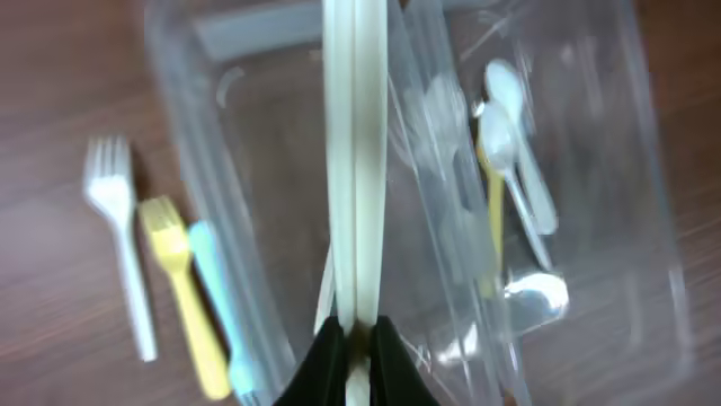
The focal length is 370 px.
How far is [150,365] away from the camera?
27.8 centimetres

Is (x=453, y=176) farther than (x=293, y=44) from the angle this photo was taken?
Yes

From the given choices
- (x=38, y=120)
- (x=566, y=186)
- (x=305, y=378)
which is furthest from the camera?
(x=566, y=186)

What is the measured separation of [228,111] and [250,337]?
18.1cm

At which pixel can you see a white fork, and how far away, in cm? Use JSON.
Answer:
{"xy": [125, 259], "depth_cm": 27.3}

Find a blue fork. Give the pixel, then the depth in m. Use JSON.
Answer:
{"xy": [220, 298], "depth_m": 0.285}

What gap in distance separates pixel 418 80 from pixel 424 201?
4.10 inches

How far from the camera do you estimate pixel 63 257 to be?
266mm

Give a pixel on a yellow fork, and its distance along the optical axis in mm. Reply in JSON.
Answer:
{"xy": [181, 283], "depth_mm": 277}

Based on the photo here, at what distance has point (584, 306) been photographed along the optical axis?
1.163 ft

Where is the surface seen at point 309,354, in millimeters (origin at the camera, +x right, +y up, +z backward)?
(-10, -29, -71)

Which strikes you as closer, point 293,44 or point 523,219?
point 293,44

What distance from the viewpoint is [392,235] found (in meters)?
0.314

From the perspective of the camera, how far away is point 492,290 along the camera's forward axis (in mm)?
334

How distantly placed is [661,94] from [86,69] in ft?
1.707

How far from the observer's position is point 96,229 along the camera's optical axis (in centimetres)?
27.0

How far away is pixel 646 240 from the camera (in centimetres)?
36.8

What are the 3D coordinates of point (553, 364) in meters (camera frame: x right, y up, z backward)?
(0.186, -0.155, -0.349)

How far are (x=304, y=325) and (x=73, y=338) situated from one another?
0.556 ft

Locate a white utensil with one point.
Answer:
(355,169)

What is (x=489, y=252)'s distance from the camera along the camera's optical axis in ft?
1.089
